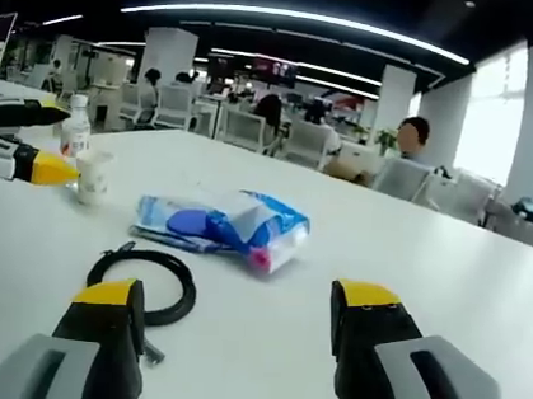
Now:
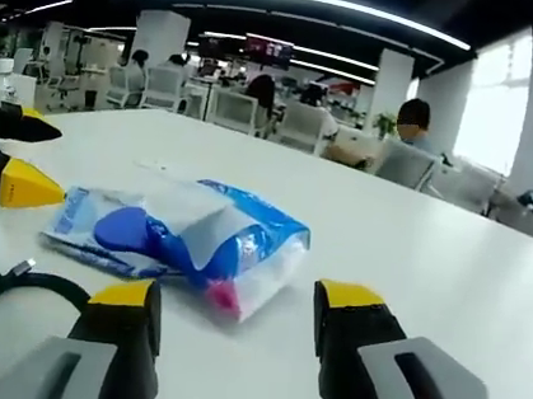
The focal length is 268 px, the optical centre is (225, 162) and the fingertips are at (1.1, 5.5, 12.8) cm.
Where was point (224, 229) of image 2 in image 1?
[259, 218]
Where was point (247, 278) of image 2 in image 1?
[275, 244]
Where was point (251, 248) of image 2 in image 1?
[275, 228]
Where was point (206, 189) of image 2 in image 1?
[245, 196]
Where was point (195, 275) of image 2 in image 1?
[241, 246]
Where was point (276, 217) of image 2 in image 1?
[289, 211]
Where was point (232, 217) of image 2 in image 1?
[263, 211]
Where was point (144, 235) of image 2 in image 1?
[204, 226]
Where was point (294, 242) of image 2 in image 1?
[300, 227]
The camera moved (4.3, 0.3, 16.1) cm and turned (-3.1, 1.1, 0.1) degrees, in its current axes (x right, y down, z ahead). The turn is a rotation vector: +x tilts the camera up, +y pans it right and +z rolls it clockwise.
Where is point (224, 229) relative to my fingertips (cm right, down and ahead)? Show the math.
In image 1: (259, 218)
Lens distortion: small
Corrected for the turn = (259, 218) rotated by (3.1, -1.1, -0.1) degrees = (254, 203)
Disparity in x = 254 - 224 = 30 px
Pixels from centre = 254 - 225 = 29 px
Depth = (focal length * move right - pixels from centre * move ahead) / disparity = (268 * 4.3 - 29 * 16.1) / 30 = (1152.4 - 466.9) / 30 = 685.5 / 30 = 22.9 cm
Right of the camera = (x - centre x) * depth / focal length = (224 - 225) * 22.9 / 268 = -0.1 cm
Down from the camera = (y - centre y) * depth / focal length = (229 - 162) * 22.9 / 268 = 5.7 cm
Offset = (right, down, depth) - fingertips = (-0.1, 5.7, 22.9) - (1.1, 5.5, 12.8) = (-1.2, 0.2, 10.1) cm
Between the fingers? no
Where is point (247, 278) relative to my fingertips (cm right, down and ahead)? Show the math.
In image 1: (275, 244)
Lens distortion: small
Corrected for the turn = (275, 244) rotated by (3.1, -1.1, -0.1) degrees = (269, 228)
Disparity in y = 228 - 278 = -50 px
Pixels from centre = 228 - 162 = 66 px
Depth = (focal length * move down - pixels from centre * move ahead) / disparity = (268 * 0.3 - 66 * 16.1) / (-50) = (80.4 - 1062.6) / (-50) = -982.2 / (-50) = 19.6 cm
Right of the camera ≈ 1.7 cm
Down from the camera ≈ 9.1 cm
Offset = (right, down, depth) - fingertips = (1.7, 9.1, 19.6) - (1.1, 5.5, 12.8) = (0.6, 3.6, 6.8) cm
Between the fingers? no
